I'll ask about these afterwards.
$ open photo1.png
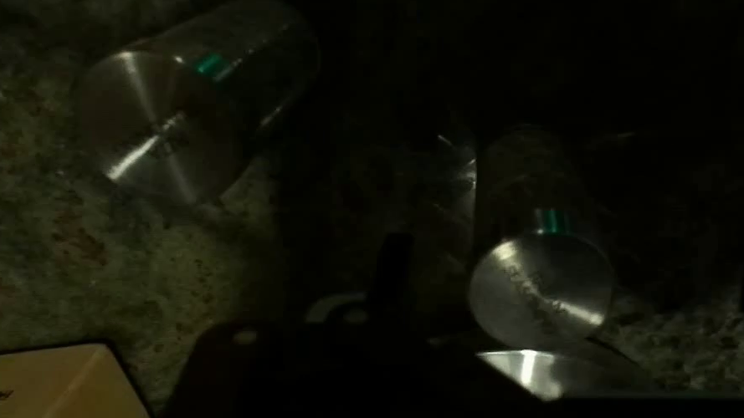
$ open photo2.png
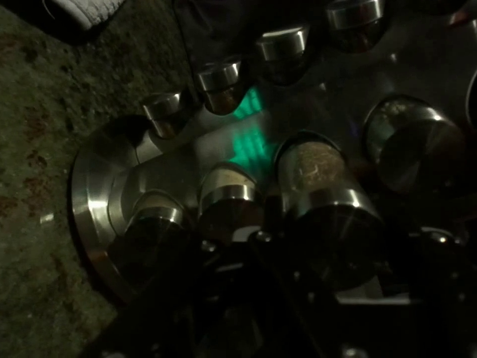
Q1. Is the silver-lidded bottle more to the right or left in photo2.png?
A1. Right.

